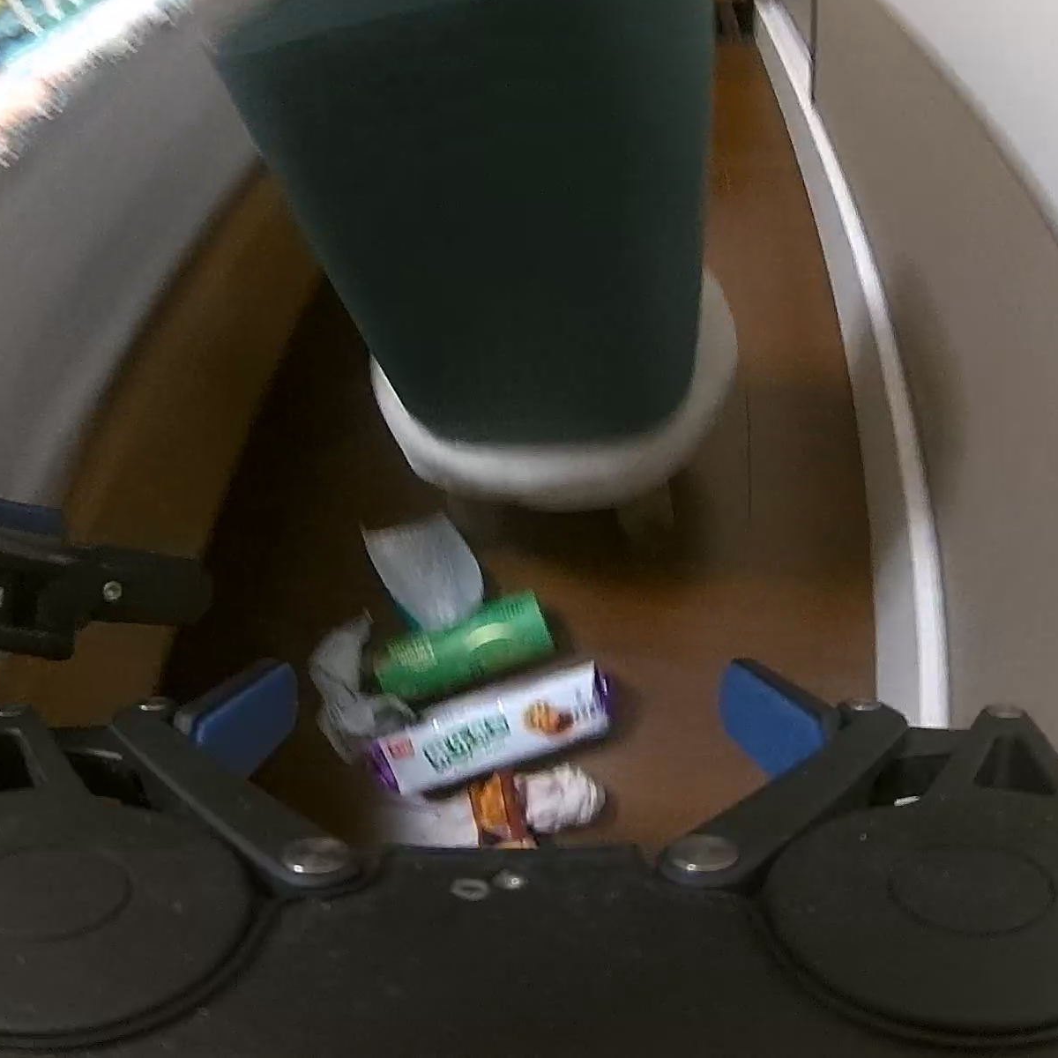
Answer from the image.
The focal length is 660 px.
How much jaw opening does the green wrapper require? roughly 0.046 m
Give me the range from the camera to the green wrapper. roughly 0.505 m
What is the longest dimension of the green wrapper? roughly 0.143 m
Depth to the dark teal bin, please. roughly 0.214 m
